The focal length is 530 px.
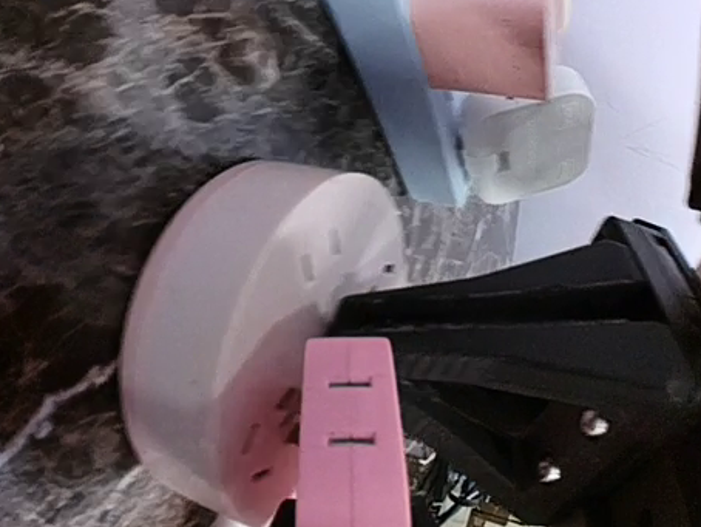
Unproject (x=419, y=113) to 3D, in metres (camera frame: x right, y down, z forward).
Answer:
(0.025, -0.054, 0.186)

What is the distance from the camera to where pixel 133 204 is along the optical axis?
4.14 inches

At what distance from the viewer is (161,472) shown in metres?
0.114

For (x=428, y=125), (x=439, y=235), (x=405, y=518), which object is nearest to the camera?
(x=405, y=518)

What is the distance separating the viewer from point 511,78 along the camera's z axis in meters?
0.153

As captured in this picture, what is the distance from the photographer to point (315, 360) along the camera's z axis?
9.6 cm

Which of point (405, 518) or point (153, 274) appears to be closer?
point (405, 518)

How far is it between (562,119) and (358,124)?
0.268ft

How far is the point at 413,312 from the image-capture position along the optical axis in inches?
4.98

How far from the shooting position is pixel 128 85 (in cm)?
9.6

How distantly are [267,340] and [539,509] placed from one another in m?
0.085

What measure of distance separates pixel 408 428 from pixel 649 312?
6.7 cm

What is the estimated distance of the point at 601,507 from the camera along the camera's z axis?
120mm

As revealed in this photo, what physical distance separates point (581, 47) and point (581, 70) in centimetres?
3.0

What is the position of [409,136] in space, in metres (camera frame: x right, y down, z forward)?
(0.023, -0.049, 0.202)

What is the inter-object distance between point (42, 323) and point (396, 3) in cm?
12.4

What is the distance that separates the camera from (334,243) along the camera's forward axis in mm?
126

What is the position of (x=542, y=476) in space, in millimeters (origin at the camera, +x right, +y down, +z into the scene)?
(49, 55, 123)

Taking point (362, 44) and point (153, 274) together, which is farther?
point (362, 44)

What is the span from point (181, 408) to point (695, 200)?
12.3 cm

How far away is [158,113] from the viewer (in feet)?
0.347

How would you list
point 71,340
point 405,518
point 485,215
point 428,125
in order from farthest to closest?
point 485,215 > point 428,125 > point 71,340 > point 405,518

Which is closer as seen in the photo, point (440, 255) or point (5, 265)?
point (5, 265)
